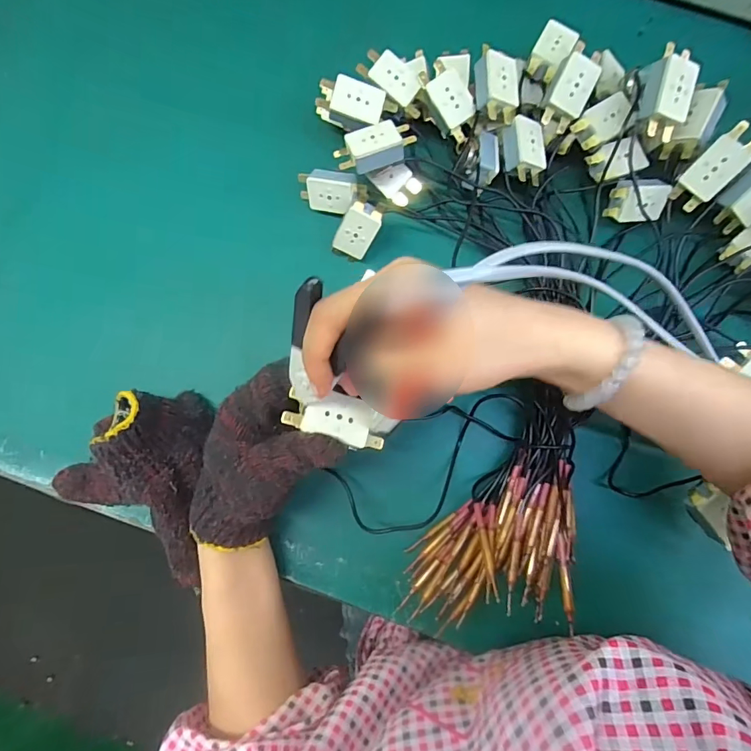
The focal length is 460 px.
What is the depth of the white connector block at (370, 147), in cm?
34.1
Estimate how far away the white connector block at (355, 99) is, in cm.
35.3
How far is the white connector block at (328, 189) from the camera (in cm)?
37.7
